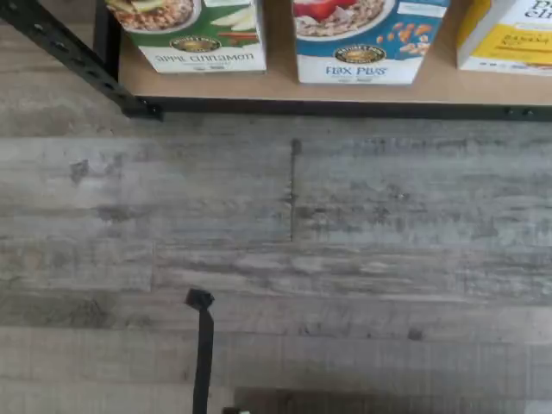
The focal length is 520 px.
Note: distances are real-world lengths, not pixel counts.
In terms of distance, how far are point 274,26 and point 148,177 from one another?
247 mm

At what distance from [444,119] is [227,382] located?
42.5cm

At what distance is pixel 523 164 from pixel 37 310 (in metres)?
0.640

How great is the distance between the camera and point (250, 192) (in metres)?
0.665

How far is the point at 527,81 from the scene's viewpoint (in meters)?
0.573

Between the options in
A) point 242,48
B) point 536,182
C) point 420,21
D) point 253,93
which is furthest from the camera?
point 536,182

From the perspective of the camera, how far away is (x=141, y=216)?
674 mm

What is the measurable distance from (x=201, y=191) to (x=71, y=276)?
201 mm

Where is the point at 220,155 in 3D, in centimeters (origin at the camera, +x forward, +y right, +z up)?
(67.1, -8.1, 7.9)

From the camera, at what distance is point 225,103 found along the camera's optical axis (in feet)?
2.032

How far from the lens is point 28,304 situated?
0.677 m

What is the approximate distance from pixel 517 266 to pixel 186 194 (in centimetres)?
42.0

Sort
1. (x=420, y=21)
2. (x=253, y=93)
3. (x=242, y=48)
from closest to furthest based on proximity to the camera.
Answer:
(x=420, y=21), (x=242, y=48), (x=253, y=93)

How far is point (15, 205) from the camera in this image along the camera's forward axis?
0.686m

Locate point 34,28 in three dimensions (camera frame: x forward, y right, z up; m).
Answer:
(0.425, -0.202, 0.153)

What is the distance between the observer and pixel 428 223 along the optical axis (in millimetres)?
646

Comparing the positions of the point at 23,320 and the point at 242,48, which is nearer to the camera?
the point at 242,48

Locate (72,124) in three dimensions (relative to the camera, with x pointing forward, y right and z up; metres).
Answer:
(0.688, -0.278, 0.121)

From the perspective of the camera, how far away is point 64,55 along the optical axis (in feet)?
1.548

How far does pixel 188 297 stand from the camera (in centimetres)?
66.3

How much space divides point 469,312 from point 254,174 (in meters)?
0.315

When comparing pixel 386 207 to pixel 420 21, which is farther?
pixel 386 207
